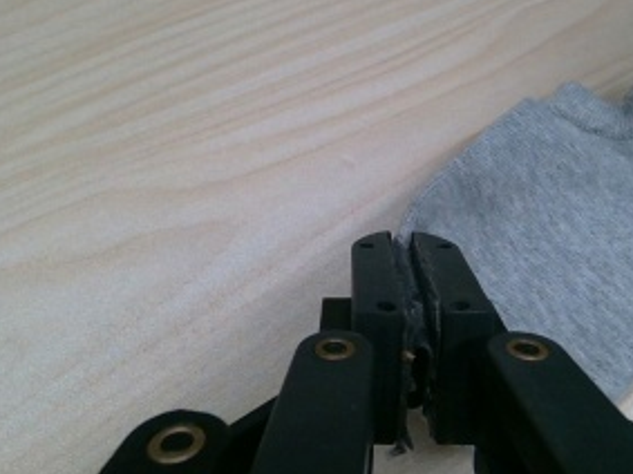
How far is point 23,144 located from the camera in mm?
148

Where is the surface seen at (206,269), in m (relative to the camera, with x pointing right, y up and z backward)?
(-0.028, -0.009, -0.131)

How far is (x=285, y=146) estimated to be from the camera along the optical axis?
15.2 cm

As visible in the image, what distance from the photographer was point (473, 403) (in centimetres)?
7.5

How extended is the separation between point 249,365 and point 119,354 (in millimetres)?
31

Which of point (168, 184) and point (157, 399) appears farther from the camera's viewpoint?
point (168, 184)

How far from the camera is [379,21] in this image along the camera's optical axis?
18.4 cm

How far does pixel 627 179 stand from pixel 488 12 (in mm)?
90

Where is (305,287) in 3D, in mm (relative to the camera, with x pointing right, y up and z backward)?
(-3, -13, -130)

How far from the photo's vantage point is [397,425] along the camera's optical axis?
7.9 cm

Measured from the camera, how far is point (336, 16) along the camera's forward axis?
7.24 inches

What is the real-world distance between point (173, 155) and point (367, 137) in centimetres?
6.0

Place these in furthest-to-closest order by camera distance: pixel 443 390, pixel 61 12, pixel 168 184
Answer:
pixel 61 12 > pixel 168 184 > pixel 443 390

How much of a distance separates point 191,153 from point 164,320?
2.06 inches

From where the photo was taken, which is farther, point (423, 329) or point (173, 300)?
point (173, 300)

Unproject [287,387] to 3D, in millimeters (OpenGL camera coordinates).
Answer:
(-4, -20, -64)

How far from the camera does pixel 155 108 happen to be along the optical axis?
157 millimetres

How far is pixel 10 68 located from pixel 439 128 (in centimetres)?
13.7

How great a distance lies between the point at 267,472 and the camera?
51 millimetres

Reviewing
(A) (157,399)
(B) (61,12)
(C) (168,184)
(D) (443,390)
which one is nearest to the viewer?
(D) (443,390)

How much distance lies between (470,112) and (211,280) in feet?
0.337

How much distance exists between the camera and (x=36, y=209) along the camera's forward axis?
0.137m

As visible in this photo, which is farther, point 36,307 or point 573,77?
point 573,77
